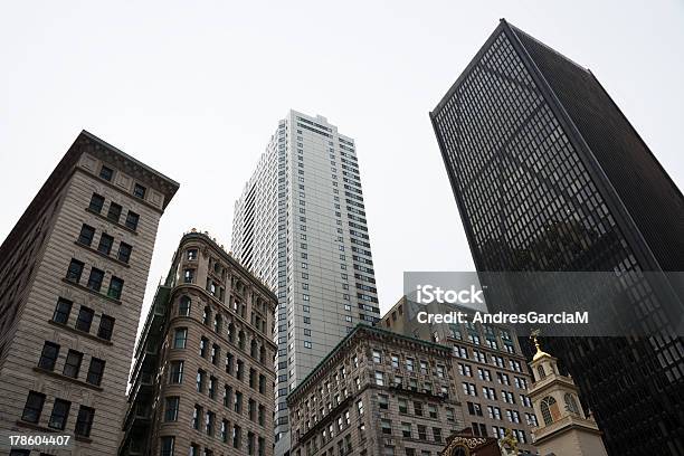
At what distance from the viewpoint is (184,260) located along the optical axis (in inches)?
2633

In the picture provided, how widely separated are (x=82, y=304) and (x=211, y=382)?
18.4 metres

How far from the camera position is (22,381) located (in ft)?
130

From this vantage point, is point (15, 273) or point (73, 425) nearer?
point (73, 425)

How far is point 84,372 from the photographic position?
43312mm

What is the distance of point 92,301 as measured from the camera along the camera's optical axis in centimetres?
4722

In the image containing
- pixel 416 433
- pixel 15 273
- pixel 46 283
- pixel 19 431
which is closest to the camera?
pixel 19 431

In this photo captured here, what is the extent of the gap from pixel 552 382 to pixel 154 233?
40049 mm

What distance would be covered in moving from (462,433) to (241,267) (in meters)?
34.3

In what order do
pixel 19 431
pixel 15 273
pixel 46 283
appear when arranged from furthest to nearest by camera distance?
pixel 15 273
pixel 46 283
pixel 19 431

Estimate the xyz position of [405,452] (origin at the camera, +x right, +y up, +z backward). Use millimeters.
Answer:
(7973, -28295, -73312)

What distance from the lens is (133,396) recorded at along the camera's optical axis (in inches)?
2660

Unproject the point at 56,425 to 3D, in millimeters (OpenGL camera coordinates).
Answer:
(-19735, -13633, -40125)

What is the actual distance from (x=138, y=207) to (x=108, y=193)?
3059 millimetres

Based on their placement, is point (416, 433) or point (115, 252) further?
point (416, 433)

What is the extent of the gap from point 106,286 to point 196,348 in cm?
1373

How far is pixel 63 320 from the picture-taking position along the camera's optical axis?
147 feet

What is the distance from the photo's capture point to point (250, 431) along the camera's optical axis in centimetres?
6262

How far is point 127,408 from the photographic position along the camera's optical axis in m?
75.4

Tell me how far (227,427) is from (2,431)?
25.4 metres

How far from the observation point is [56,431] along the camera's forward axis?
3969cm

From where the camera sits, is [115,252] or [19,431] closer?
[19,431]

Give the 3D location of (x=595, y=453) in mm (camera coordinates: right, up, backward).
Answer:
(20887, -18582, -47906)
